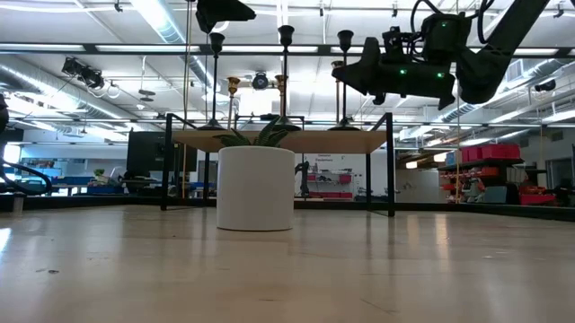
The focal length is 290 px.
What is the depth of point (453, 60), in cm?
51.1
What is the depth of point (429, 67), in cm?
48.7
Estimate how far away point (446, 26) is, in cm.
48.1
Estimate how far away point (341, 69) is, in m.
0.56
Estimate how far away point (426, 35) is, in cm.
50.6
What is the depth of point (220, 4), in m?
0.43
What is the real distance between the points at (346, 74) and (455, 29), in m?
0.19
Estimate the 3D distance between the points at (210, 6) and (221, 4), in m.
0.02
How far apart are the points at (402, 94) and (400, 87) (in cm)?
3.2
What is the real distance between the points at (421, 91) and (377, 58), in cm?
10.2
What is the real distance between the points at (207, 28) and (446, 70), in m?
0.39
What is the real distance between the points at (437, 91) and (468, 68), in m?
0.05
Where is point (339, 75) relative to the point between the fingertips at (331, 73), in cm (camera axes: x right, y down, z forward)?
1.1, 1.1, -1.8
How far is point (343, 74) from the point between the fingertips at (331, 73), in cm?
3.2
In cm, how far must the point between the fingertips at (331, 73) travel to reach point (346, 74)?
3.8
